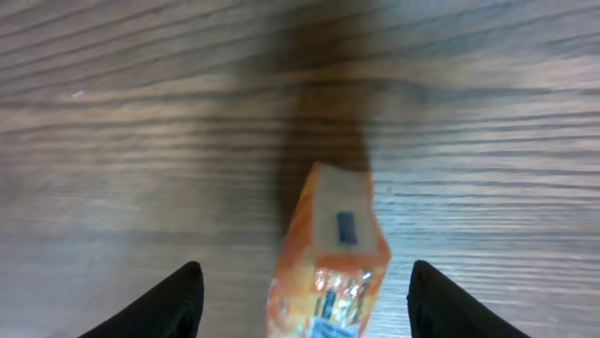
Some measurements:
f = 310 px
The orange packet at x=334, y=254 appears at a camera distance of 91 mm.
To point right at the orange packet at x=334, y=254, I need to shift 11 mm right and 10 mm up.
